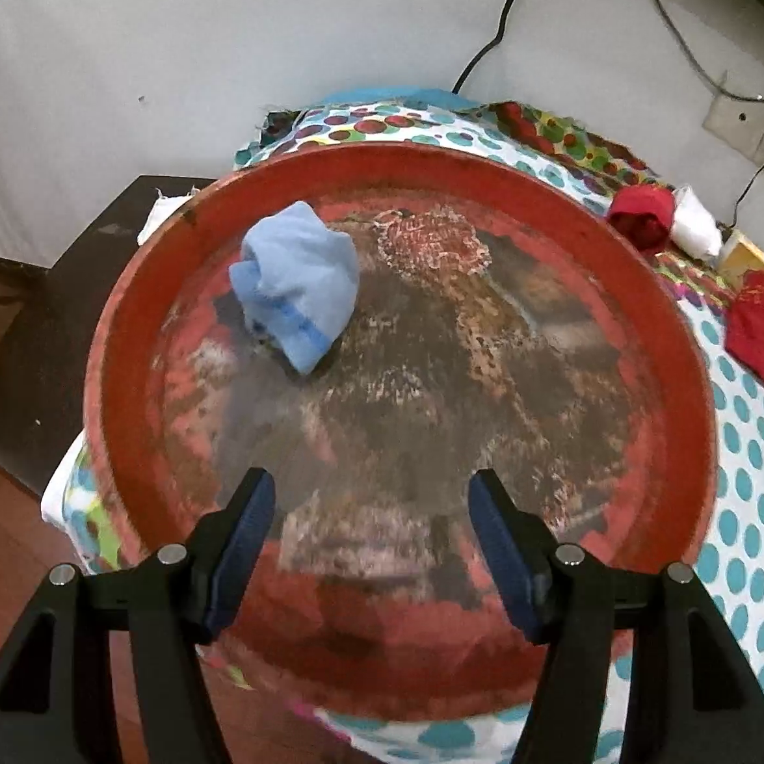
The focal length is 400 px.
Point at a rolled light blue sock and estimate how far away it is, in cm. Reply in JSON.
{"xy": [296, 285], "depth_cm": 16.5}
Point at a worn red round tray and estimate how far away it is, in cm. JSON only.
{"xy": [696, 374], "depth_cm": 17.3}
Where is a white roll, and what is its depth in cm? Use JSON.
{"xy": [696, 220], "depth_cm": 26.9}
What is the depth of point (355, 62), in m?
0.352
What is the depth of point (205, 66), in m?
0.376
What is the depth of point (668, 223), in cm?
24.3
